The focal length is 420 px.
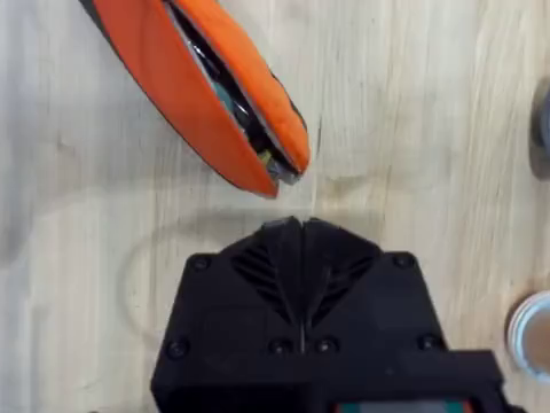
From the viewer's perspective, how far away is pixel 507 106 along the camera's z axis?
37.0 cm

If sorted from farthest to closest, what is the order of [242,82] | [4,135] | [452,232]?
[452,232] > [4,135] > [242,82]

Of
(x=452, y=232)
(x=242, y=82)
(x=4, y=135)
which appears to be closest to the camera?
(x=242, y=82)

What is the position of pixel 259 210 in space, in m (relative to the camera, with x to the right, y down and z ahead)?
(-0.013, 0.003, 0.360)

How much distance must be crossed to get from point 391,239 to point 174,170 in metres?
0.197

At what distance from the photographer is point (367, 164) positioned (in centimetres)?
36.4

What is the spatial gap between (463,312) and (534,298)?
0.212 ft

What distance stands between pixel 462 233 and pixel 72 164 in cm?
34.1

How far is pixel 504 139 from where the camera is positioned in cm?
37.2

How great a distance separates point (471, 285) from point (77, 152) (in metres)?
0.362

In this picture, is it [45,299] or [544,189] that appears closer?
[45,299]

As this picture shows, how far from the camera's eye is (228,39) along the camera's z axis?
261 mm

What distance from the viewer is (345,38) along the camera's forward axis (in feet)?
1.162

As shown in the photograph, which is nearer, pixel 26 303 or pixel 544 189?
pixel 26 303

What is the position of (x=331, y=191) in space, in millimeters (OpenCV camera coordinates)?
(50, -14, 364)

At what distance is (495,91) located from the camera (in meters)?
0.368

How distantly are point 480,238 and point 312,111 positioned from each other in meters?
0.194

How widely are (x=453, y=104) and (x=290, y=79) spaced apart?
148mm

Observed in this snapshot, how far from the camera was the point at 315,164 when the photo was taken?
36.1 centimetres

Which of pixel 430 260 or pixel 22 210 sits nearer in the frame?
pixel 22 210

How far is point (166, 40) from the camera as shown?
26.0cm

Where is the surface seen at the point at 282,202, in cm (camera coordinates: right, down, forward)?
(0.7, -0.4, 36.1)

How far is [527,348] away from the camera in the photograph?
36.3 centimetres
